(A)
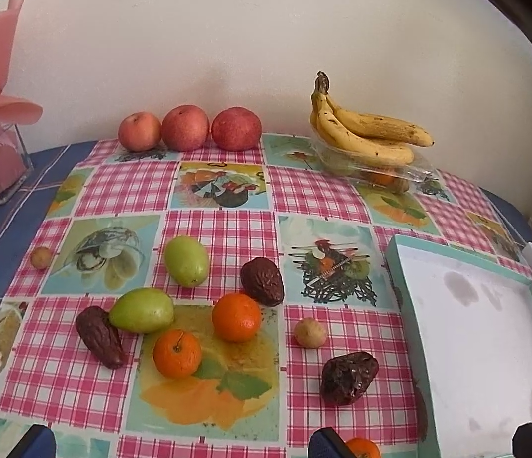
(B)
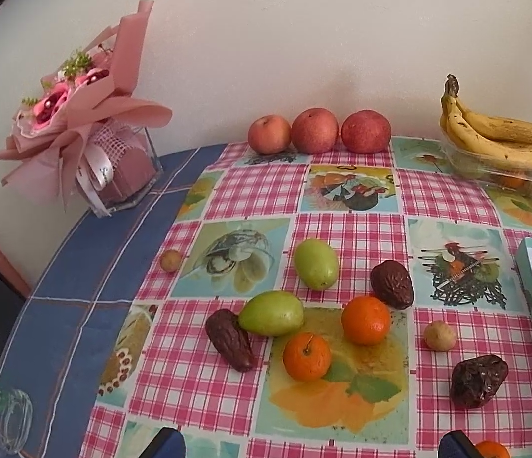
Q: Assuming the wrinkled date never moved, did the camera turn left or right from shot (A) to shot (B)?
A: left
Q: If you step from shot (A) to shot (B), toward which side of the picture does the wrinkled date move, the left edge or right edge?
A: right edge
